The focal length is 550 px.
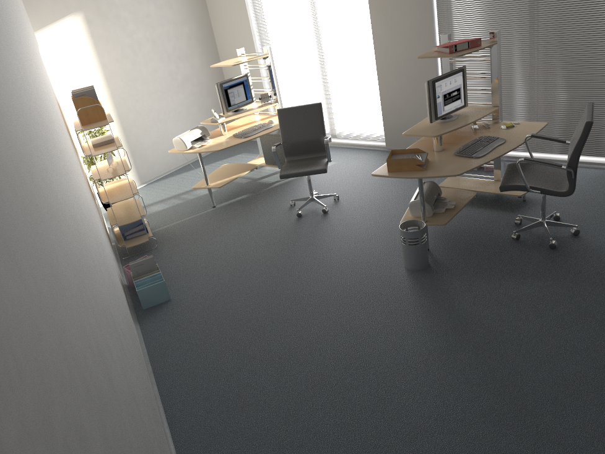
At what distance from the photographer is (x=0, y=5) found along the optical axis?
2.67 meters

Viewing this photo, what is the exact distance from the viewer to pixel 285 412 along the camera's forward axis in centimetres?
335

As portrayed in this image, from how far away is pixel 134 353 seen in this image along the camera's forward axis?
10.4 ft

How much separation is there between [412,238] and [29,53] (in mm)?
3004

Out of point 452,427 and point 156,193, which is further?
point 156,193

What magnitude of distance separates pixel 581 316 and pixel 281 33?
17.9 feet

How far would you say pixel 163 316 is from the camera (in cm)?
457

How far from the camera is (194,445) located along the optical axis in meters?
3.25

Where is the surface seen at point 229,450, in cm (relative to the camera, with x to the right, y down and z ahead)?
(-42, 129, 317)

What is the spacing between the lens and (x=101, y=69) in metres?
6.98

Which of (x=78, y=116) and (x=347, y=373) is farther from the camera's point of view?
(x=78, y=116)

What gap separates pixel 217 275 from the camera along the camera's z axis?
16.5 ft

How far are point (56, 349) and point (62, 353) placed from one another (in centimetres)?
5

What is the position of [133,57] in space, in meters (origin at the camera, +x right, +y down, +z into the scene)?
(-2.24, -2.25, 7.29)

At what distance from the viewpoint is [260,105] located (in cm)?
685

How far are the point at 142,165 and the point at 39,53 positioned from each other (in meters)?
2.66

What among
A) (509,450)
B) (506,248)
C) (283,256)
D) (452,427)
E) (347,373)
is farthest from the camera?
(283,256)

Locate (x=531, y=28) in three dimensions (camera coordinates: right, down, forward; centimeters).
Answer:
(229, -198, 545)

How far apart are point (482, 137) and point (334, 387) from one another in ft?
8.67

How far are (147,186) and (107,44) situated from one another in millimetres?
1905

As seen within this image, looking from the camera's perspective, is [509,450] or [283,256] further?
[283,256]

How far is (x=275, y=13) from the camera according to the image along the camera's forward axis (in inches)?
292

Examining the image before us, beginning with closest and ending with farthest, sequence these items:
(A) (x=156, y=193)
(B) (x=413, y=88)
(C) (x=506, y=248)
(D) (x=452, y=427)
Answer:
1. (D) (x=452, y=427)
2. (C) (x=506, y=248)
3. (B) (x=413, y=88)
4. (A) (x=156, y=193)
